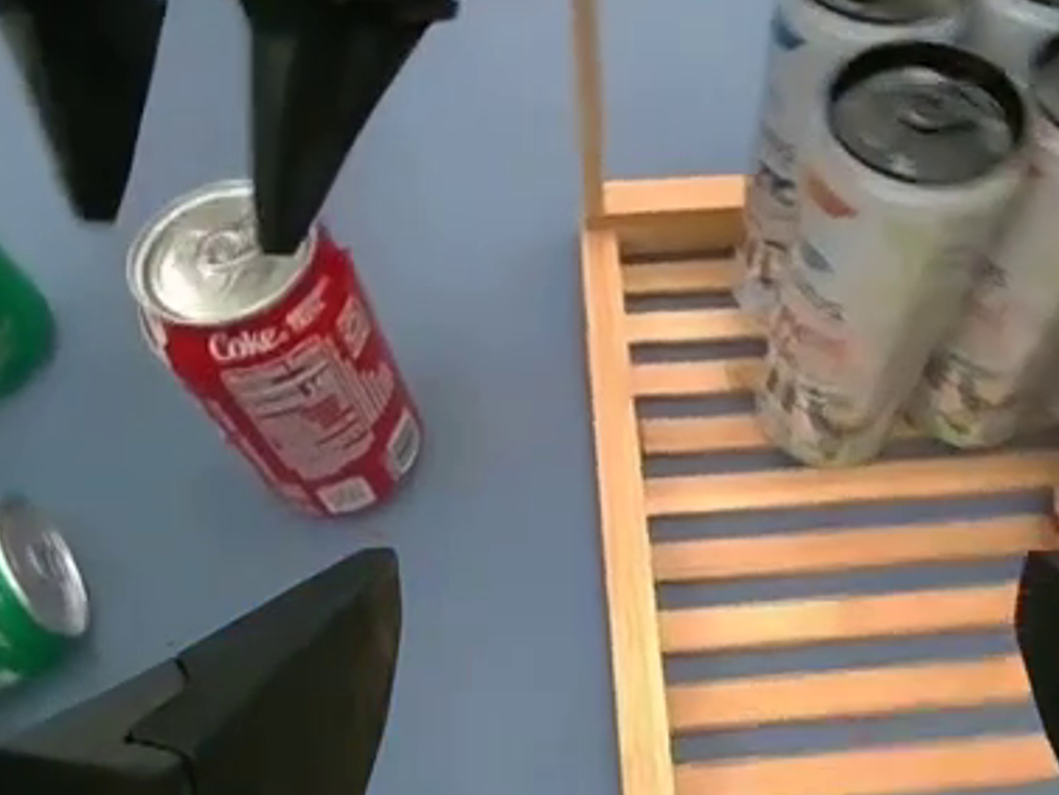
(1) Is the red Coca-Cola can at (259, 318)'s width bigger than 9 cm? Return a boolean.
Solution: False
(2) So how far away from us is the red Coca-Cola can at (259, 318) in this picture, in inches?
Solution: 10.0
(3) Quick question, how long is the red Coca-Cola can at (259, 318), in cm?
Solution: 12.5
